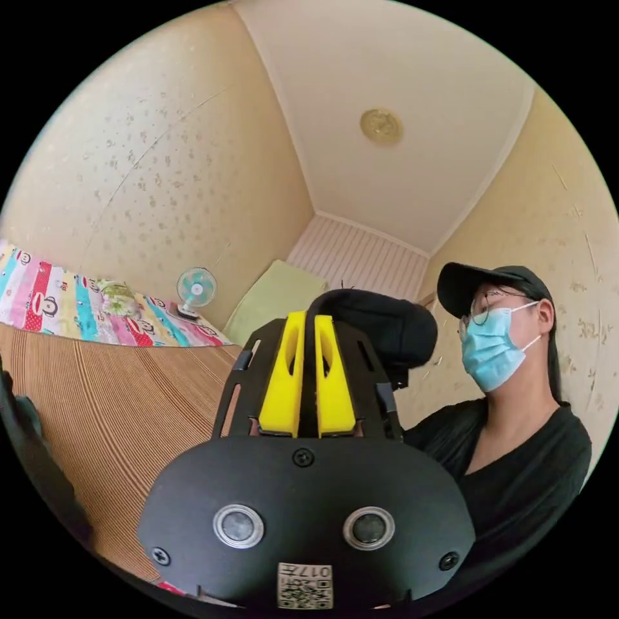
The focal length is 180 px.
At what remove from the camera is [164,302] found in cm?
133.4

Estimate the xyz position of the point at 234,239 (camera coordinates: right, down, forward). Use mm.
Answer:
(-869, -861, 1842)

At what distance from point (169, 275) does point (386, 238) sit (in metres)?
3.16

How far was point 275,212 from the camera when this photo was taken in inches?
85.97

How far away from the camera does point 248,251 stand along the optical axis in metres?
2.12

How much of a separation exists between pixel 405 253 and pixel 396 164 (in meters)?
1.55

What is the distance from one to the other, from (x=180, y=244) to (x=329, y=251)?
2202mm

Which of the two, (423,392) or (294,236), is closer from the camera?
(423,392)

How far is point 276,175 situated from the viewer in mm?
1807

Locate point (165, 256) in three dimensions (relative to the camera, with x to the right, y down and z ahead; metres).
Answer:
(-1.257, -0.509, 1.218)

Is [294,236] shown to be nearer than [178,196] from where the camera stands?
No

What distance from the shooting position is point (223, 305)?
216.9cm

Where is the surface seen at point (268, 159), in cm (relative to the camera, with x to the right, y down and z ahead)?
(-48.4, -175.7, 156.3)

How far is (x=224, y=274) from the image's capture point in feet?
6.44

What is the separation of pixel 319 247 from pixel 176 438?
9.873 ft

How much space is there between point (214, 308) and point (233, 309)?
1.129 ft

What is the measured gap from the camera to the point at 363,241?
2874 mm

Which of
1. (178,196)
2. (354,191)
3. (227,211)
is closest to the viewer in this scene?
(178,196)

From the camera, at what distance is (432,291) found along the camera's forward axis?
2118mm

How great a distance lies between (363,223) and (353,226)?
8.12 inches

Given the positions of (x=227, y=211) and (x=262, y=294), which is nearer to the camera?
(x=227, y=211)

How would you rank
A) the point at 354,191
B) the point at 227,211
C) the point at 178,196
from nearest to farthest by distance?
the point at 178,196
the point at 227,211
the point at 354,191

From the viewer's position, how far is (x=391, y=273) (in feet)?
8.93
